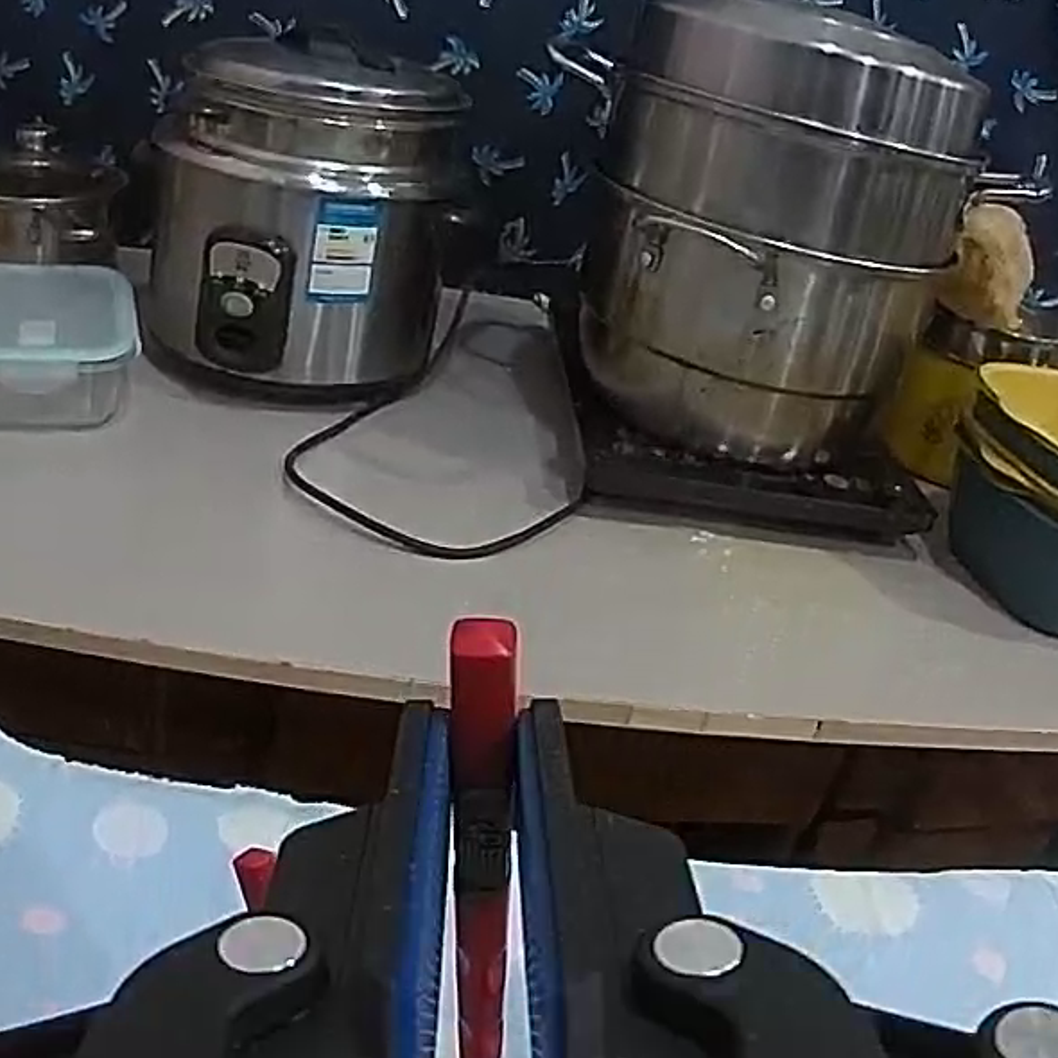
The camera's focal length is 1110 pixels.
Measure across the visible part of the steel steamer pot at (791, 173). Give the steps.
Actual size ≈ 27.4 cm
Opposite edges: (615, 106), (911, 332)
Apparent size = sqrt((911 - 615)^2 + (332 - 106)^2) = 372 px
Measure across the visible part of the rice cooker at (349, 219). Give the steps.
Actual size ≈ 23.2 cm
Opposite edges: (159, 207), (458, 227)
Apparent size = sqrt((458 - 159)^2 + (227 - 207)^2) = 300 px
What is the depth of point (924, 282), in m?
0.76
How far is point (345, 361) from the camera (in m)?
0.85
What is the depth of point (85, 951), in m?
0.39
